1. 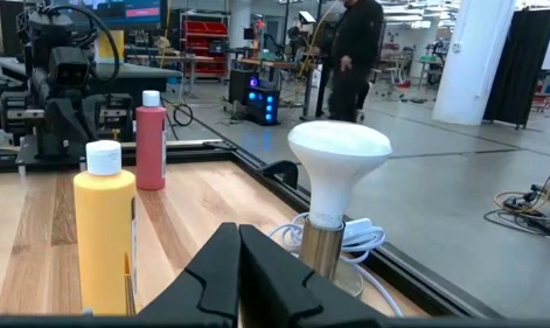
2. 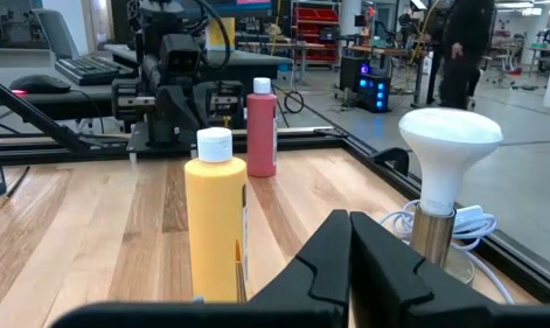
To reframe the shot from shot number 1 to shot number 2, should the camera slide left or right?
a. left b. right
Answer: a. left
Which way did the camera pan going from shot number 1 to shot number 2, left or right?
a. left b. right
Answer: a. left
